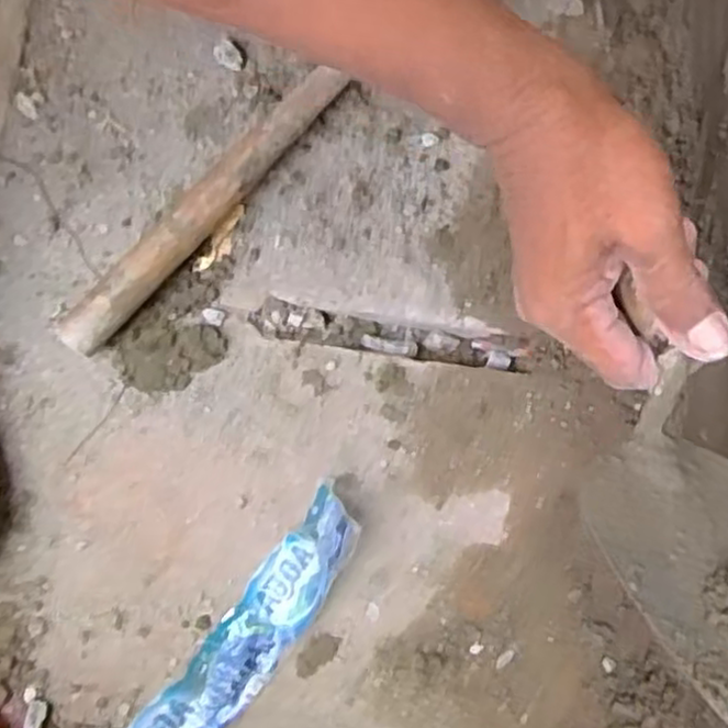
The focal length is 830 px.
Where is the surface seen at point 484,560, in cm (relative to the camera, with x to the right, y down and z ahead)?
(7.0, 11.3, 48.3)

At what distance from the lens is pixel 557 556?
1.585ft

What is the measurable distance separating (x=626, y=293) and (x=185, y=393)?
26.0cm

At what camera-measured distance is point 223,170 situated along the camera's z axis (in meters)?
0.474

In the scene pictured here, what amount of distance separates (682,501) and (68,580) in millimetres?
328

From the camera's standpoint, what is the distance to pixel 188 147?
0.513 metres

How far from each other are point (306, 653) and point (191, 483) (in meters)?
0.115

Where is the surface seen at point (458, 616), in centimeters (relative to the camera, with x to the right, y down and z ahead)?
(5.4, 14.3, 47.6)

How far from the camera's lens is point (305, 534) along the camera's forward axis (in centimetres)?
47.4

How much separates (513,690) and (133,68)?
1.424 feet

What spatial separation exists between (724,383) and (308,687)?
0.280m

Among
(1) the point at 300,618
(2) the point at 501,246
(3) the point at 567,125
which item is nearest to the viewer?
(3) the point at 567,125

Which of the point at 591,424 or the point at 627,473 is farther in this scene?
the point at 591,424

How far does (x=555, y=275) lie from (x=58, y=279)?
306mm

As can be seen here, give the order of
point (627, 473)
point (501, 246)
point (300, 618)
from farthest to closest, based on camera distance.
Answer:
1. point (501, 246)
2. point (300, 618)
3. point (627, 473)

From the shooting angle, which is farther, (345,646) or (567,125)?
(345,646)

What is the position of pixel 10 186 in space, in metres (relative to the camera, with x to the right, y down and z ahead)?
(-0.209, -0.106, 0.501)

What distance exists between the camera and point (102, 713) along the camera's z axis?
461 mm

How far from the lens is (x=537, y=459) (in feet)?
1.618

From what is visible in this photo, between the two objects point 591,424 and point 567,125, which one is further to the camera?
point 591,424

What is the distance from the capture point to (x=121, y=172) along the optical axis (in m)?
0.509

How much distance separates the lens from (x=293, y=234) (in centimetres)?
50.8

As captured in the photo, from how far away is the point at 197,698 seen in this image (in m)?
0.461
